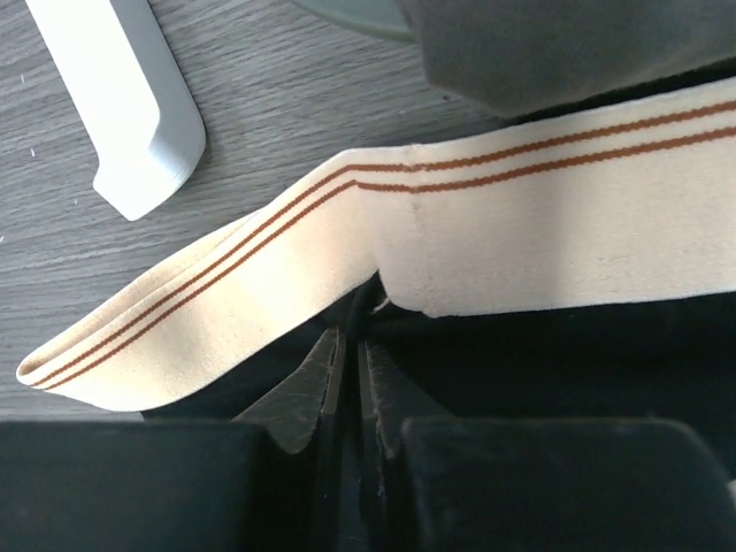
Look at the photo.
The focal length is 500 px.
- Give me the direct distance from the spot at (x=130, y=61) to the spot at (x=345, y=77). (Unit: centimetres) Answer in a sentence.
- From the spot at (x=130, y=61) to the spot at (x=345, y=77) it is 6.3 centimetres.
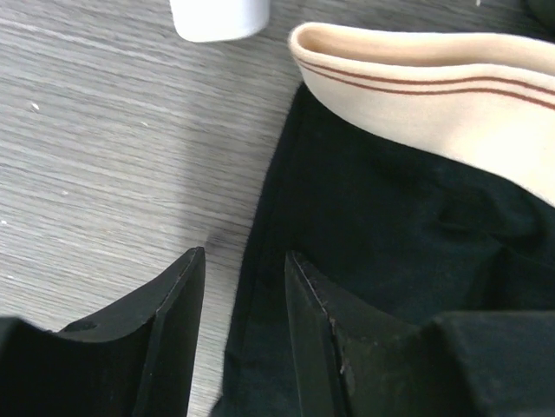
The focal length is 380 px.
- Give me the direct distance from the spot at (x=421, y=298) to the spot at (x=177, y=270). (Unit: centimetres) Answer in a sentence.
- From the spot at (x=421, y=298) to the spot at (x=177, y=270) it is 9.7 centimetres.
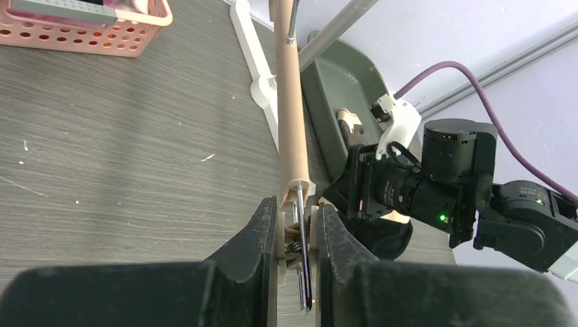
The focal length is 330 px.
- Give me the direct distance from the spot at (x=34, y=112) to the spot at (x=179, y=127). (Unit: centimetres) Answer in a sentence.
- From the spot at (x=34, y=112) to the spot at (x=179, y=127) it is 14.7 centimetres.
